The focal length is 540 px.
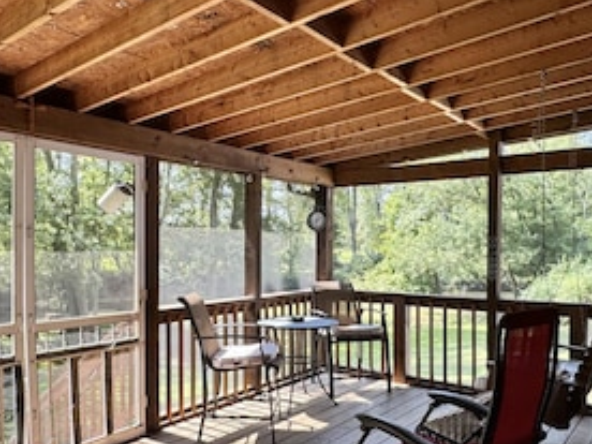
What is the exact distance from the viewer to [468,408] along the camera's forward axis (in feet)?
8.98

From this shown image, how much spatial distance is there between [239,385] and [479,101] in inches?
133

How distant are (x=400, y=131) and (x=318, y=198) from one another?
1491mm

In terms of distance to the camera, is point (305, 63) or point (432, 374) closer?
point (305, 63)

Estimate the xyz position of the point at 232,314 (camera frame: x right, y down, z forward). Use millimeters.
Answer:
(-648, 927, 5269)

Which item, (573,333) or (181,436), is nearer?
(181,436)

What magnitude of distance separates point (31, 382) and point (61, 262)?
33.1 inches

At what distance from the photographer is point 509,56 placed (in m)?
3.49

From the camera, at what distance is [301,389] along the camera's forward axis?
5615mm

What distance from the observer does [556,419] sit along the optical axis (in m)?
3.37

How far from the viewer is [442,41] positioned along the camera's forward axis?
10.7ft

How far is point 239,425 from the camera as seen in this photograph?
447cm

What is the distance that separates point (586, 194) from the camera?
6397 millimetres

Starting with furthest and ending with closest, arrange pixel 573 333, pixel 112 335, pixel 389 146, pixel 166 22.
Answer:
pixel 389 146 > pixel 573 333 > pixel 112 335 > pixel 166 22

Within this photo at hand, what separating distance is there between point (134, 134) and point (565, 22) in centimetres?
297

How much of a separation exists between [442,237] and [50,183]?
16.3ft

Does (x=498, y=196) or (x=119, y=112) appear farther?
(x=498, y=196)

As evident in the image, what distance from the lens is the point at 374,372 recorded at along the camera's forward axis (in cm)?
624

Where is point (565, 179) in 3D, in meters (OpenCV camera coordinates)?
(3.11, -0.47, 6.65)

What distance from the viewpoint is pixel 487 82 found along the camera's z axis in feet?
13.6

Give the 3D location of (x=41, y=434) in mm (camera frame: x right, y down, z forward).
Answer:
(-1756, 1466, 3516)

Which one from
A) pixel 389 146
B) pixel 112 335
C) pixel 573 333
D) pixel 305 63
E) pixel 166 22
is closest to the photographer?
pixel 166 22

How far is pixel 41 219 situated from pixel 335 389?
3460 mm
